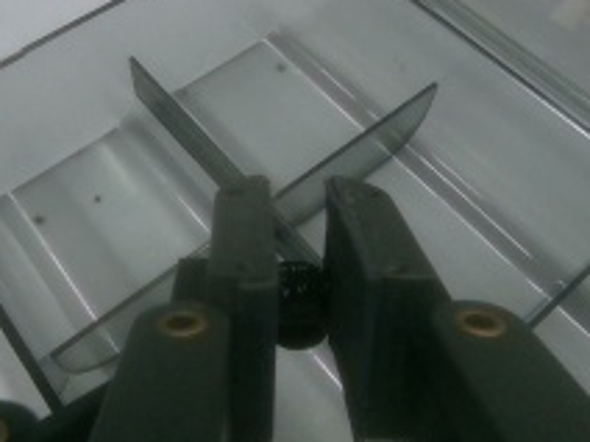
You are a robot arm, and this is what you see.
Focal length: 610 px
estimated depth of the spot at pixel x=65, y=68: 15.0cm
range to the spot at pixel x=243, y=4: 18.1cm
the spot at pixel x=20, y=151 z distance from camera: 16.2cm
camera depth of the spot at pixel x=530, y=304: 16.6cm
